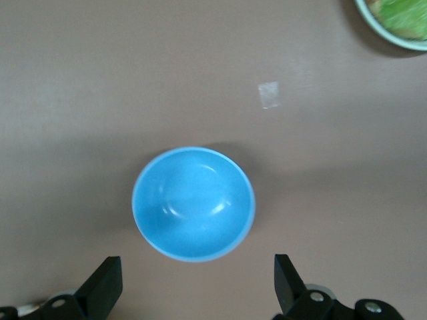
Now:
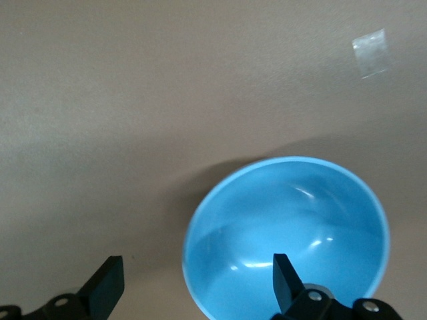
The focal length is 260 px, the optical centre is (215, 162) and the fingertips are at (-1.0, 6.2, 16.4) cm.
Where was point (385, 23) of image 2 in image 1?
[278, 77]
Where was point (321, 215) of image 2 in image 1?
[225, 188]
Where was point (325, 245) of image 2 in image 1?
[226, 207]
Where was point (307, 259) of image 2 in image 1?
[216, 214]
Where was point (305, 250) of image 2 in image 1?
[214, 209]
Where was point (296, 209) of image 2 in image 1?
[210, 183]
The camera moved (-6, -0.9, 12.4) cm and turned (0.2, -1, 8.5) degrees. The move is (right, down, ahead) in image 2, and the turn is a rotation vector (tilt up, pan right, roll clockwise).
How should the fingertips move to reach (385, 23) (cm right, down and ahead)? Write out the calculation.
Same point in image 1: (278, 77)
Lens distortion: small
Corrected for the turn = (278, 77) rotated by (-0.2, 1, -8.5) degrees = (269, 69)
Parallax in x = 269 - 385 = -116 px
Pixels from centre = 269 - 215 = 54 px
Depth = (focal length * move right - pixels from centre * move ahead) / parallax = (260 * (-6) - 54 * 12.4) / (-116) = (-1560 - 669.6) / (-116) = -2229.6 / (-116) = 19.2 cm
Right of the camera ≈ 12.8 cm
Down from the camera ≈ -10.5 cm
Offset = (right, down, depth) - fingertips = (12.8, -10.5, 19.2) - (-1.0, 6.2, 16.4) = (13.8, -16.7, 2.8) cm
Would closing now pinch that exact spot? no
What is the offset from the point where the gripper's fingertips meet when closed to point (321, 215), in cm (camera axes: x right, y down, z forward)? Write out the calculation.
Same point in image 1: (225, 188)
Lens distortion: small
Corrected for the turn = (225, 188) rotated by (-0.2, 1, -8.5) degrees = (233, 187)
Parallax in x = 233 - 321 = -88 px
Pixels from centre = 233 - 215 = 18 px
Depth = (focal length * move right - pixels from centre * move ahead) / parallax = (260 * (-6) - 18 * 12.4) / (-88) = (-1560 - 223.2) / (-88) = -1783.2 / (-88) = 20.3 cm
Right of the camera = (x - centre x) * depth / focal length = (321 - 215) * 20.3 / 260 = 8.3 cm
Down from the camera = (y - centre y) * depth / focal length = (215 - 162) * 20.3 / 260 = 4.1 cm
Offset = (right, down, depth) - fingertips = (8.3, 4.1, 20.3) - (-1.0, 6.2, 16.4) = (9.3, -2.1, 3.9) cm
Would closing now pinch that exact spot? no
